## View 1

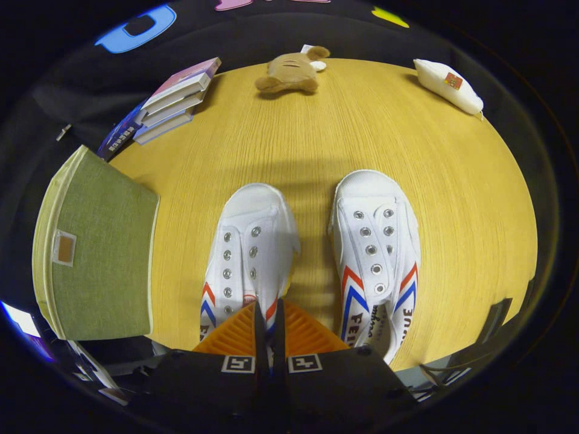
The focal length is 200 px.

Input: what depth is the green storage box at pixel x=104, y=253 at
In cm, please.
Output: Roughly 15.6 centimetres.
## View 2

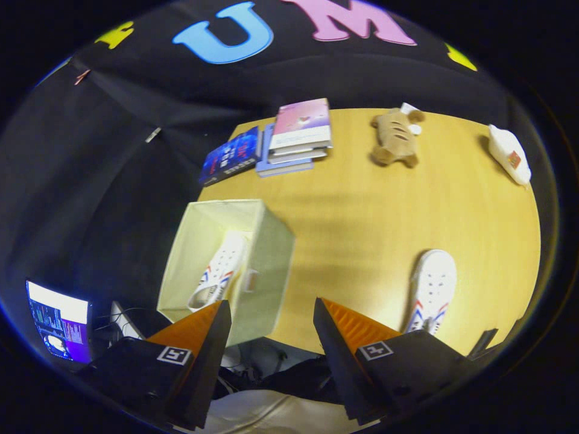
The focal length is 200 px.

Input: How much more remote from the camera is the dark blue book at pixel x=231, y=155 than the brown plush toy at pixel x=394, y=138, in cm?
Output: Approximately 21.3 centimetres.
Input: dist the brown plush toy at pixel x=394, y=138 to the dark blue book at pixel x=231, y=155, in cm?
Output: About 49.3 centimetres, straight-line.
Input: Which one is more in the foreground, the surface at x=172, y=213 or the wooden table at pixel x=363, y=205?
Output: the wooden table at pixel x=363, y=205
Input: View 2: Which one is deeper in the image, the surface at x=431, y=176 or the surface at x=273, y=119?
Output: I think the surface at x=273, y=119.
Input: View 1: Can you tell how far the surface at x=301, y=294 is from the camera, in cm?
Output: Looks like 19.8 centimetres.
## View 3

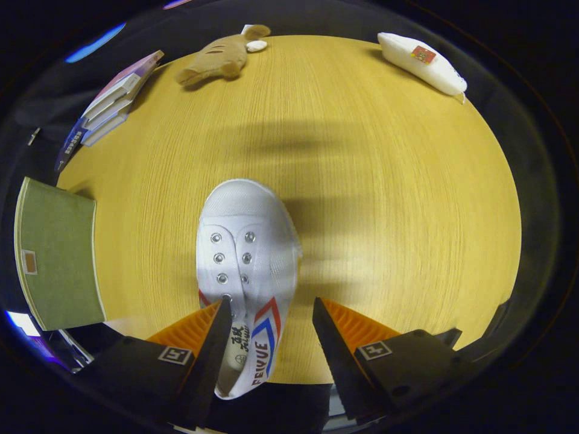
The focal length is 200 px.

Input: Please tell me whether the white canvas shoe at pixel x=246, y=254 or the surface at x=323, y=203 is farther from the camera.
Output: The farther one is the surface at x=323, y=203.
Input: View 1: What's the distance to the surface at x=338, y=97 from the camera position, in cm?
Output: Approximately 29.5 centimetres.
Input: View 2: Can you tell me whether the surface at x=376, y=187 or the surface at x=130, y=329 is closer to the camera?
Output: The surface at x=376, y=187, by the look of it.
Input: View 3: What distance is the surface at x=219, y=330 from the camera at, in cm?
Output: Approximately 10.1 centimetres.
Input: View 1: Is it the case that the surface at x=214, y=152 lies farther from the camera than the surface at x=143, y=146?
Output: No
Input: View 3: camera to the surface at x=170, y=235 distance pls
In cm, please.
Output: The surface at x=170, y=235 sits about 20.7 centimetres away.
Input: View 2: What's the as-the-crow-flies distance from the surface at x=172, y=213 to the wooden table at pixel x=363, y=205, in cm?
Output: That's roughly 97.9 centimetres.
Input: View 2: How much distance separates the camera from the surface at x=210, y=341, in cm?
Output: The surface at x=210, y=341 sits about 7.8 centimetres away.
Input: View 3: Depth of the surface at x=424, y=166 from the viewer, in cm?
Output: Close to 18.6 centimetres.
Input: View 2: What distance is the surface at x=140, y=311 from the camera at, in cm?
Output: The depth is 67.8 centimetres.
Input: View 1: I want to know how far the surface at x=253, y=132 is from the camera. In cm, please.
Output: Its depth is about 29.5 centimetres.
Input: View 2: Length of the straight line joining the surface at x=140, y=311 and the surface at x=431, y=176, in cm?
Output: It comes to 131.0 centimetres.
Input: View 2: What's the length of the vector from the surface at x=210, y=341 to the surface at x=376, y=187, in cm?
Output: Roughly 45.2 centimetres in a straight line.
